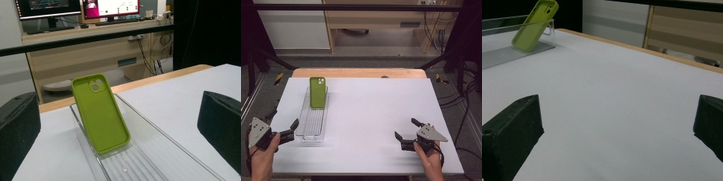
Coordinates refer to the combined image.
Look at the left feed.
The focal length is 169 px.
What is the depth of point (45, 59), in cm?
139.7
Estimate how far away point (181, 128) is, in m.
0.34
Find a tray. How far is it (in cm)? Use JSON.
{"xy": [153, 149], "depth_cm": 29.8}
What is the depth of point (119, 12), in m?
1.80
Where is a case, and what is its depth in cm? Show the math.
Position in the image: (100, 112)
Edges: (83, 76), (114, 149)
Size in the image = sqrt((114 - 83)^2 + (149 - 76)^2) = 79 px
Physical size ≈ 15.4 cm
Distance = focal length * physical size / size in the image = 169 * 15.4 / 79 = 32.9 cm
